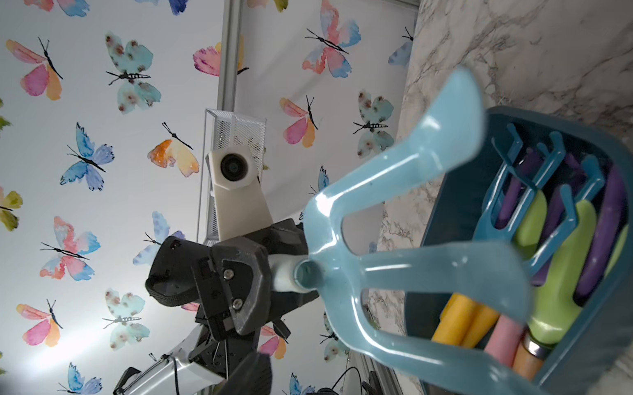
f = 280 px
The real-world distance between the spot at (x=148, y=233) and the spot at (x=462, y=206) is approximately 72.9 cm.
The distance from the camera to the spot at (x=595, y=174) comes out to 15.7 cm.
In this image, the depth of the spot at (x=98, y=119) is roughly 68.0 cm.
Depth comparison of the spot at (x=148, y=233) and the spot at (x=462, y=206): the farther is the spot at (x=148, y=233).
